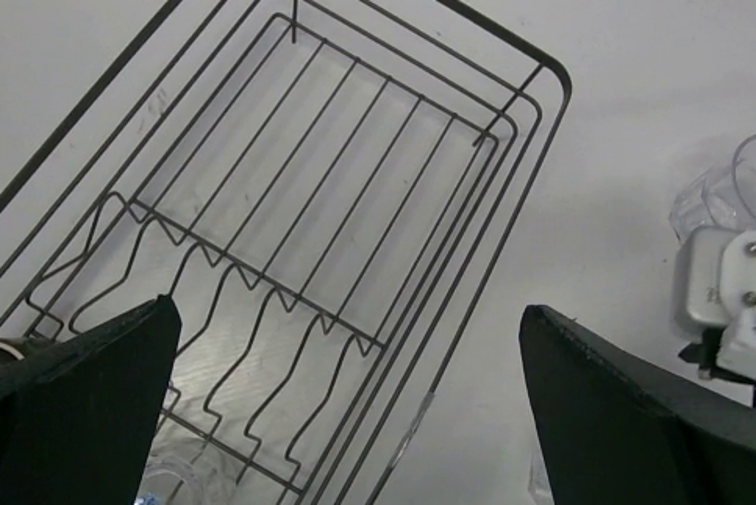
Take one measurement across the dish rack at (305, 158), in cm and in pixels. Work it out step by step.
True size: about 30.3 cm
Edge pixels: (67, 116), (424, 411)
Size in the image = sqrt((424 - 67)^2 + (411 - 116)^2) = 463 px
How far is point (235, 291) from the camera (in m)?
0.44
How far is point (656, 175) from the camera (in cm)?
52.9
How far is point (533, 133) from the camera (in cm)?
47.5
